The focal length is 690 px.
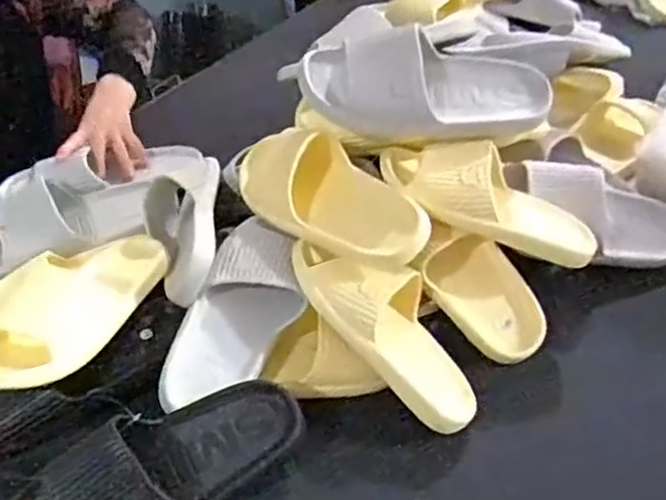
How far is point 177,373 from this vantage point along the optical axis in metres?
0.678

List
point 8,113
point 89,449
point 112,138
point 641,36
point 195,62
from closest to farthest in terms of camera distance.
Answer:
point 89,449
point 112,138
point 8,113
point 641,36
point 195,62

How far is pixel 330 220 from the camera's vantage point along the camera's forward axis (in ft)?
2.438

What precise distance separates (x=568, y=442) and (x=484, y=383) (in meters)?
0.102

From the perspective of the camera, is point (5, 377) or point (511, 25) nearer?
point (5, 377)

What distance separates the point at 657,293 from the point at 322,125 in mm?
452

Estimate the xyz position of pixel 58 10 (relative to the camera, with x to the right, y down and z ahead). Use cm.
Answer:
(-47.0, -40.8, 117.3)

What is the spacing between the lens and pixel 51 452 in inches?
23.87

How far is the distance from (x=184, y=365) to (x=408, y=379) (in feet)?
0.739

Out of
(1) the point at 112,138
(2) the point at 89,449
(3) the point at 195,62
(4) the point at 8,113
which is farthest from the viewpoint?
(3) the point at 195,62

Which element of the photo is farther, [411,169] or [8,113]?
[8,113]

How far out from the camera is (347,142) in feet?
2.443

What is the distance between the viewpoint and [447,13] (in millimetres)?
1186

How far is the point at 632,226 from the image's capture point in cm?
85.6

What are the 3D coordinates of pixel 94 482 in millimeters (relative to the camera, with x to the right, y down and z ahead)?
(-215, 210, 595)

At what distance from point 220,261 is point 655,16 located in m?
1.031

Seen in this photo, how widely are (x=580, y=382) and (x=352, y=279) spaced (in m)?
0.278

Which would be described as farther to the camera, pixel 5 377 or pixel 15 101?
pixel 15 101

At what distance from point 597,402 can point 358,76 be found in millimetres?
428

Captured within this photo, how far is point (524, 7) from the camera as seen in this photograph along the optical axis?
1246 millimetres

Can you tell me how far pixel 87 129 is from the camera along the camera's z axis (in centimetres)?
97.3

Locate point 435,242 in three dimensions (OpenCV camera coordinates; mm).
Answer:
(108, -7, 748)

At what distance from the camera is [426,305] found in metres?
0.785
